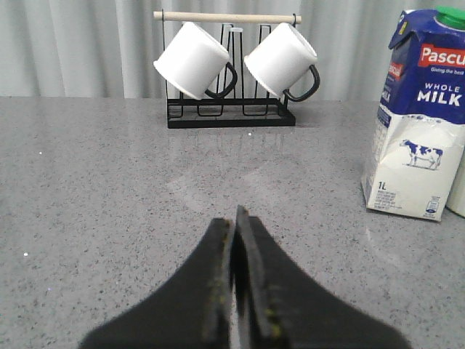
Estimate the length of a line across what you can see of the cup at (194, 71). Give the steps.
True size ≈ 9.2 cm
Edges: (179, 90), (219, 43)
Apparent size = √((219 − 179)² + (90 − 43)²) = 62 px
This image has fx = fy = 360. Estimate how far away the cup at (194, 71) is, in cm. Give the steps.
Depth = focal length × true size ÷ apparent size = 360 × 9.2 ÷ 62 = 53.4 cm
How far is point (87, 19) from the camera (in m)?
0.689
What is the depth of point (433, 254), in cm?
33.2
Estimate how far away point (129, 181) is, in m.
0.435
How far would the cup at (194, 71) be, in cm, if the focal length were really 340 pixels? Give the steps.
Depth = focal length × true size ÷ apparent size = 340 × 9.2 ÷ 62 = 50.5 cm
